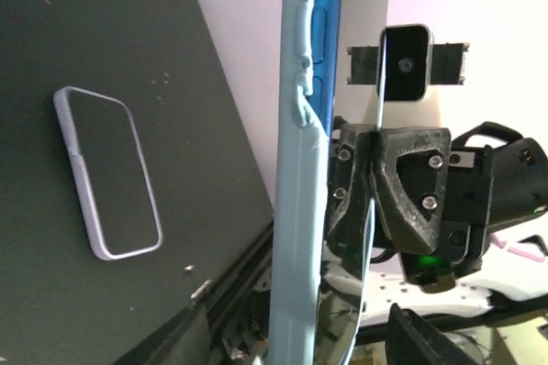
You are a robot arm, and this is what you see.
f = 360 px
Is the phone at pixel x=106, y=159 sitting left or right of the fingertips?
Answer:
Left
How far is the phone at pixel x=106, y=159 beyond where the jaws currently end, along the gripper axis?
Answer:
228 mm
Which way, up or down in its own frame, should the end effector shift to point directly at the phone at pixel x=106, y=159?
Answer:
Down
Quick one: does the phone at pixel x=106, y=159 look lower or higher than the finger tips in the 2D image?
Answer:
Higher
